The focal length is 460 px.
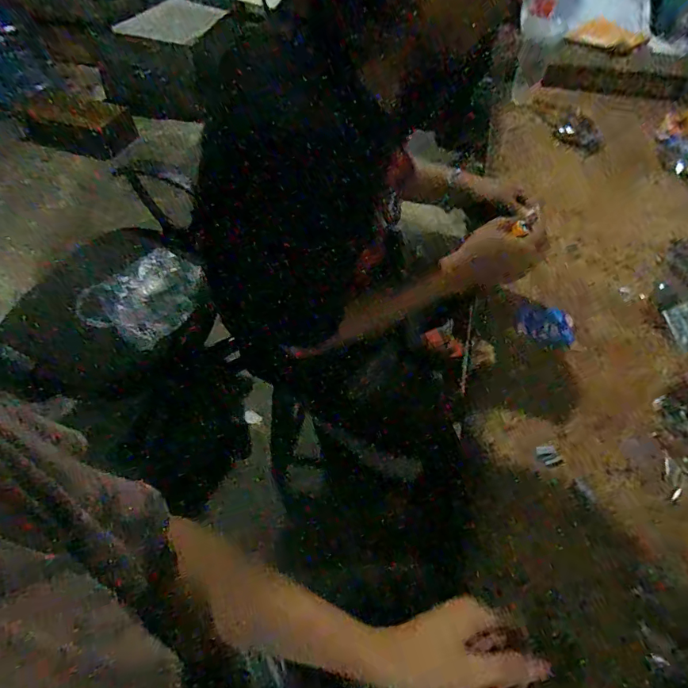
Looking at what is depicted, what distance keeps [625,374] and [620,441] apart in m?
0.105

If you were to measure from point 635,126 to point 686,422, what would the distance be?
668 millimetres

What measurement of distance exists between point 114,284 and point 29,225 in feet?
0.248

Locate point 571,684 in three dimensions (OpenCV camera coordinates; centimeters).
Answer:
(23.3, 34.9, 47.6)

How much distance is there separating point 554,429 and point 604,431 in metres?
0.062

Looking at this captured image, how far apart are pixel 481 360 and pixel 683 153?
688 mm

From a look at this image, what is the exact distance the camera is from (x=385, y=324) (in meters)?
0.555

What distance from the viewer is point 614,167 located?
36.17 inches

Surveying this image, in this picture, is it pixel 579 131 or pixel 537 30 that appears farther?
pixel 537 30

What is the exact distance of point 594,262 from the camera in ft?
2.512

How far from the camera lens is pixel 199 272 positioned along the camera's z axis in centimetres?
40.2

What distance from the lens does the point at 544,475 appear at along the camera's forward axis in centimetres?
57.0

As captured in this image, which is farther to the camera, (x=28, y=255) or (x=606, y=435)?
(x=606, y=435)

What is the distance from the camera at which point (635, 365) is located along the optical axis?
0.650m

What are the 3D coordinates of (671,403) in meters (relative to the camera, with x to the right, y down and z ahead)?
(0.428, 0.077, 0.606)

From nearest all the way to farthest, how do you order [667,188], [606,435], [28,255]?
1. [28,255]
2. [606,435]
3. [667,188]

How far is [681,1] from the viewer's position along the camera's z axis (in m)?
1.116

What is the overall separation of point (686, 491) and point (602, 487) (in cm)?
9.3

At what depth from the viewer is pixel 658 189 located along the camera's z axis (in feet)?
2.900

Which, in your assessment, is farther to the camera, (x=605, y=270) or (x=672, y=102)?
(x=672, y=102)

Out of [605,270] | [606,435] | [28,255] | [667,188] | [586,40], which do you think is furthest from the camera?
[586,40]

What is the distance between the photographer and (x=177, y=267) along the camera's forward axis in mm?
392

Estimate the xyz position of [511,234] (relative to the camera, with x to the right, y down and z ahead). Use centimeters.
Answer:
(20.6, -13.5, 57.0)
